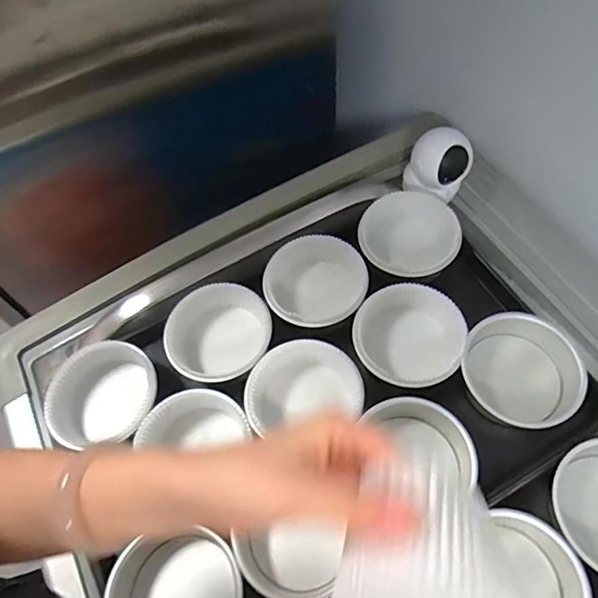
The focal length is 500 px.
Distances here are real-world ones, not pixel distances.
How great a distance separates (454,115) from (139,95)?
703 millimetres

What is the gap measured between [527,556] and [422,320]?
29.4 centimetres

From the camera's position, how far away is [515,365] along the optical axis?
0.63 m

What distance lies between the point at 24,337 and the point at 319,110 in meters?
0.76

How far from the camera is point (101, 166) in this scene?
1.03 m

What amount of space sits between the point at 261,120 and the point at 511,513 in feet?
2.97

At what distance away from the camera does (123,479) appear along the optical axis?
282 mm

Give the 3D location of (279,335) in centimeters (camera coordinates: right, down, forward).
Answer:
(-2.4, 4.7, 63.6)

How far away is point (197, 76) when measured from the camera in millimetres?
1005

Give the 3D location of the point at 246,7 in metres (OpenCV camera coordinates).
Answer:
(-0.097, -0.537, 0.927)

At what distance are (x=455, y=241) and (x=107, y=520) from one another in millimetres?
542

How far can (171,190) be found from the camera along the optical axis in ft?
3.76

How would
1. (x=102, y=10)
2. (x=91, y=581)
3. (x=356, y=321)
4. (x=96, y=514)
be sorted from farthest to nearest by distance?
(x=102, y=10) → (x=356, y=321) → (x=91, y=581) → (x=96, y=514)

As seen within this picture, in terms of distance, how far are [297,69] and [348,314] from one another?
624mm

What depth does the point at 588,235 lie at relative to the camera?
49.11 inches

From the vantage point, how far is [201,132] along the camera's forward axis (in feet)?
3.56

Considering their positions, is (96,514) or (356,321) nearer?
(96,514)

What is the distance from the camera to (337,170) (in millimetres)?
809

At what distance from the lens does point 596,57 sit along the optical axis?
1026 millimetres

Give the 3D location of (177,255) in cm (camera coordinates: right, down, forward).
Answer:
(-17.8, -6.4, 74.1)

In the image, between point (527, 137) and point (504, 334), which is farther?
point (527, 137)

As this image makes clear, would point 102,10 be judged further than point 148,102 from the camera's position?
Yes

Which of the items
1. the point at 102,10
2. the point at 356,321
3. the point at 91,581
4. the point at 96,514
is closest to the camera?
the point at 96,514
